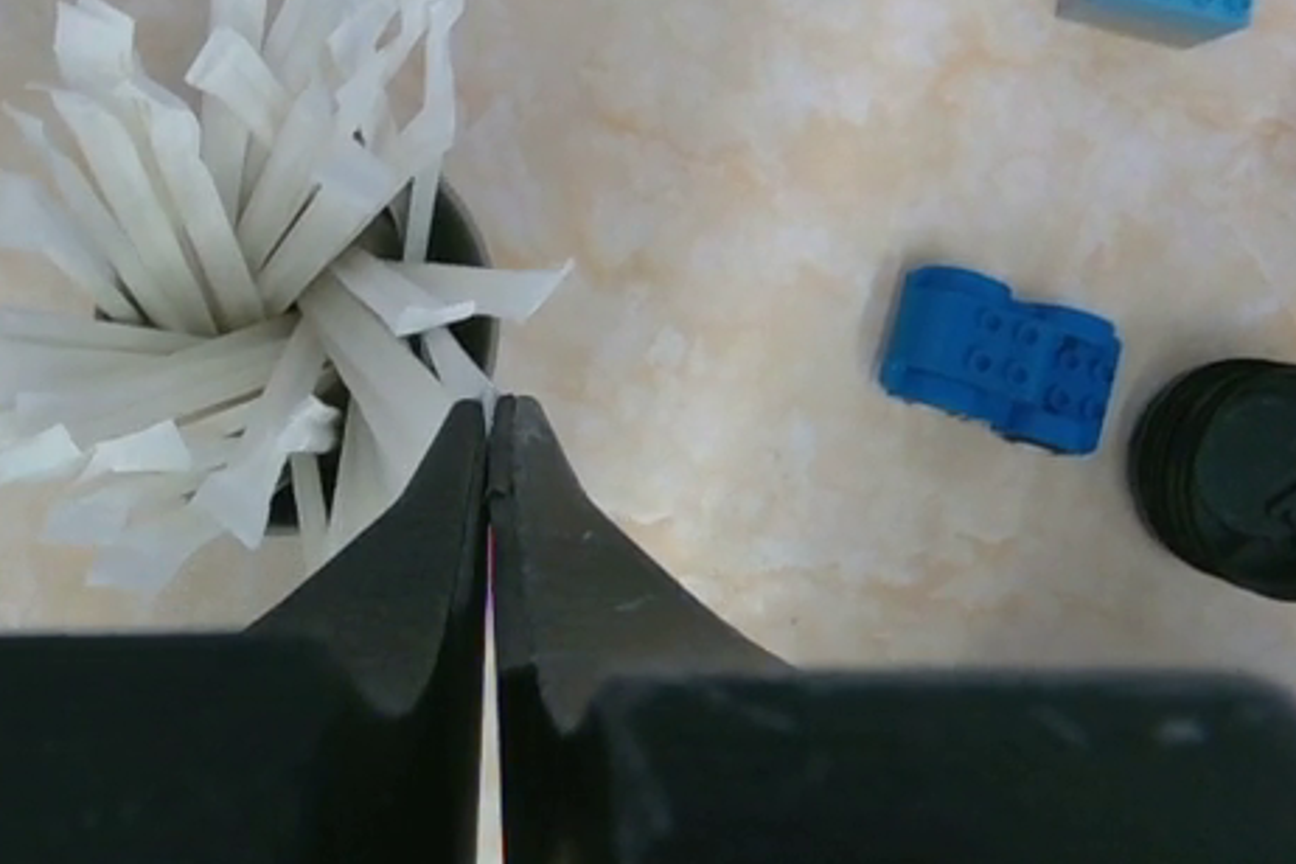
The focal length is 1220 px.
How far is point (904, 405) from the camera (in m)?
0.497
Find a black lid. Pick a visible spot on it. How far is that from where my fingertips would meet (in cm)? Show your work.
Where the fingertips would meet: pixel (494, 427), depth: about 14.9 cm
Black lid: pixel (1272, 458), depth: about 47.6 cm
Forward = object depth - fingertip depth = 47.6 - 14.9 = 32.7 cm
Right of the fingertips: about 30.8 cm
Down from the fingertips: about 5.6 cm
Distance = sqrt(forward^2 + right^2 + down^2) = sqrt(32.7^2 + 30.8^2 + 5.6^2) = 45.3 cm
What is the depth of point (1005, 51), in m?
0.517
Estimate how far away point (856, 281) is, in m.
0.498
